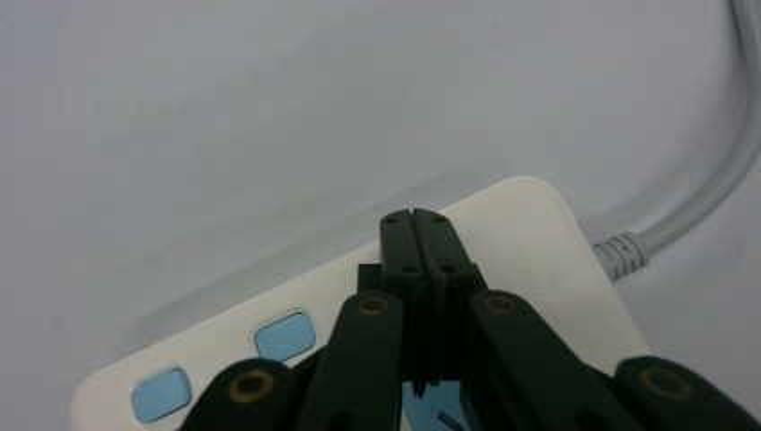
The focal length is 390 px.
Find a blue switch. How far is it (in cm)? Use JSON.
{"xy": [286, 338], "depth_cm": 11.6}
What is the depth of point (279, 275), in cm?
15.1
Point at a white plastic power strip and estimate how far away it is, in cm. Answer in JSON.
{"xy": [514, 219], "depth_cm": 11.4}
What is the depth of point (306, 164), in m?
0.16
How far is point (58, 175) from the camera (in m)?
0.17
